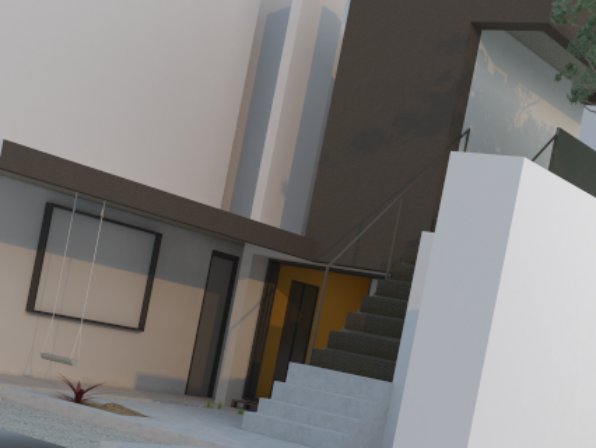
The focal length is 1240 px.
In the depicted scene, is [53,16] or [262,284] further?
[262,284]

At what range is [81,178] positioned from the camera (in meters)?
12.2

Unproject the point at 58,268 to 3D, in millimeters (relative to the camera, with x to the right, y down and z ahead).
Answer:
(-2829, 523, 14642)

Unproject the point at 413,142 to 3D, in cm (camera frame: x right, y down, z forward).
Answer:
(138, -97, 1491)

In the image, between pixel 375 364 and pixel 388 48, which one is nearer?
pixel 375 364

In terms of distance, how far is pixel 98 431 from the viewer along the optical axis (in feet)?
33.7

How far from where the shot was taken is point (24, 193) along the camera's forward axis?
46.4ft

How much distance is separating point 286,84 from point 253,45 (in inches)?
68.2

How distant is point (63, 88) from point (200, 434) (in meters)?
5.49

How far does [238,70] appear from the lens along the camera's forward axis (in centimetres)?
1703

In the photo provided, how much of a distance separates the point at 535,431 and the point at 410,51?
26.7 ft

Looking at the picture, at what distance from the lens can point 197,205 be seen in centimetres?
1360

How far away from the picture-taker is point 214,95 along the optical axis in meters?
16.7

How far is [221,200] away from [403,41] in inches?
136

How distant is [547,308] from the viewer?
7.71m

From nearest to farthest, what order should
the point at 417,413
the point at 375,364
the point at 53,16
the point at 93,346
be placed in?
the point at 417,413 < the point at 375,364 < the point at 53,16 < the point at 93,346

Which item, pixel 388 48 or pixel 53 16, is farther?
pixel 388 48

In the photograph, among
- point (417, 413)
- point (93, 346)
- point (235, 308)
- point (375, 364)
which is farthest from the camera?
point (235, 308)

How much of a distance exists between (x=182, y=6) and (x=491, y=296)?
975 cm

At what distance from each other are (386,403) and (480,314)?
4.93 meters

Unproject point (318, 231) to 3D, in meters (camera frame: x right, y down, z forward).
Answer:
(0.25, 0.10, 15.44)

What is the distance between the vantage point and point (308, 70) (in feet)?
55.5

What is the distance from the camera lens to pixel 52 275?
14.6 meters
